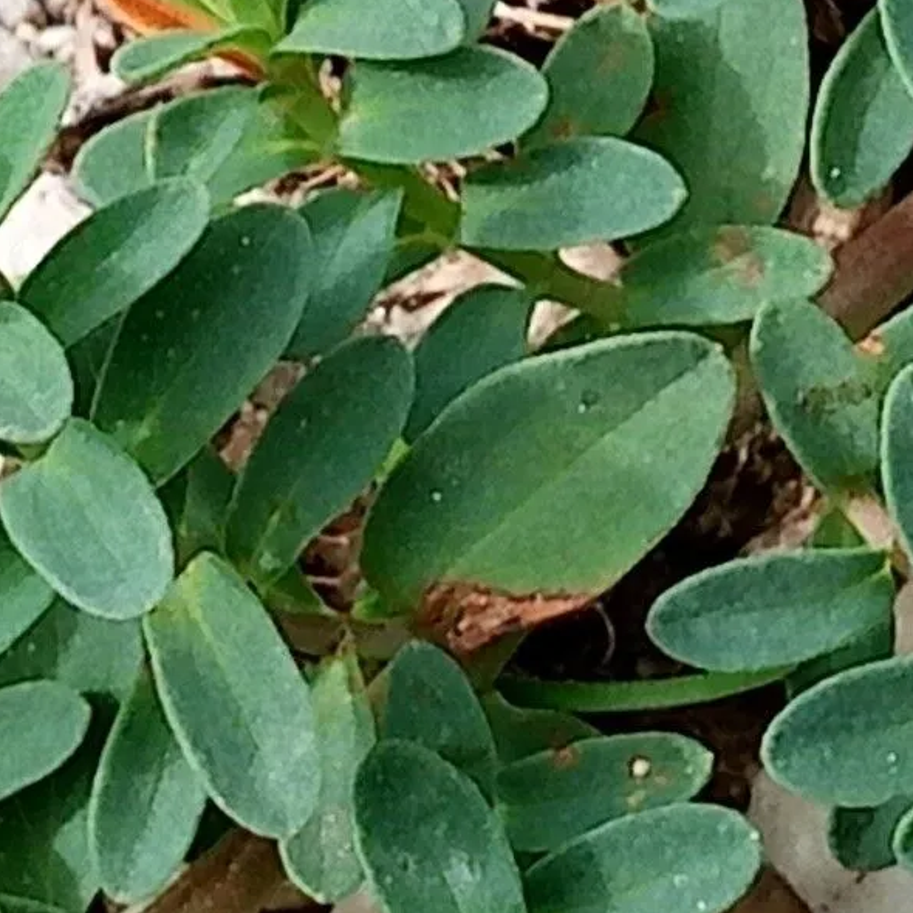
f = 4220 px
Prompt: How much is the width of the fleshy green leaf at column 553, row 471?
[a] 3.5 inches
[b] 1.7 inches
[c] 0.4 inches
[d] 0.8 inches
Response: c

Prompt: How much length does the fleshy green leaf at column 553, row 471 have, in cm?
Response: 1.9 centimetres

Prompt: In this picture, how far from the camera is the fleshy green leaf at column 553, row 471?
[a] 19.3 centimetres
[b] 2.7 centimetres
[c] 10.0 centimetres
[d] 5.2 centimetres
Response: a

